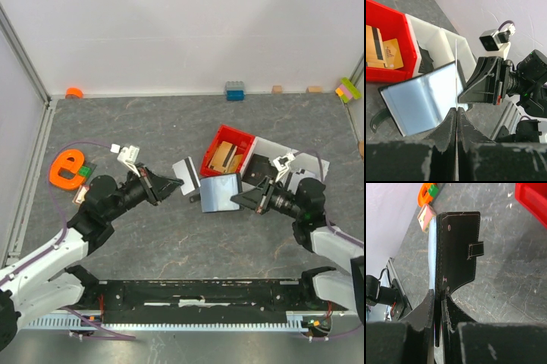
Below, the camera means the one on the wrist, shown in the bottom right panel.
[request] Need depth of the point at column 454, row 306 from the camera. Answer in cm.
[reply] about 10.3 cm
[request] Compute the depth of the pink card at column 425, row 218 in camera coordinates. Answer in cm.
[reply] about 53.3 cm
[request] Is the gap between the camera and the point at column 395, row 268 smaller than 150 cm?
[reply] yes
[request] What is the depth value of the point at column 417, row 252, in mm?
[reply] about 557 mm
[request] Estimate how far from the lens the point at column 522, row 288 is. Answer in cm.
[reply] about 23.6 cm
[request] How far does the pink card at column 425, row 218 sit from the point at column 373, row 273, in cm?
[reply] about 45.9 cm
